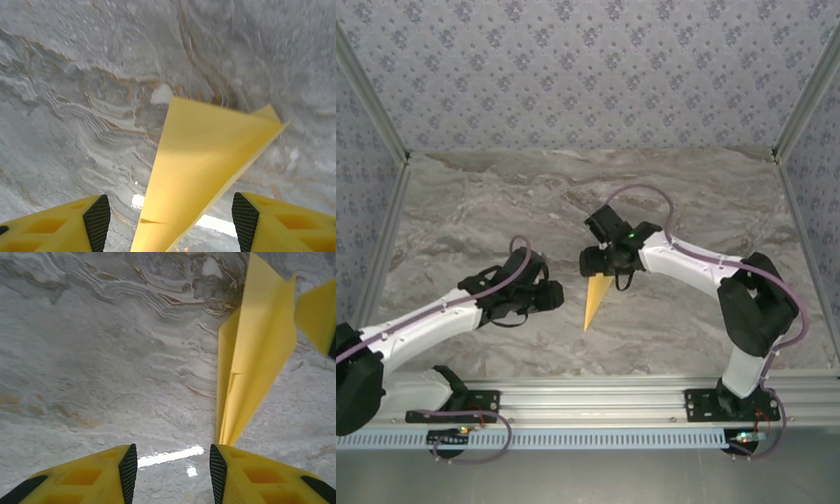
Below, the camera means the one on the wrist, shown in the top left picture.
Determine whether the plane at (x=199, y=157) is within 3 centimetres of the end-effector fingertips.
No.
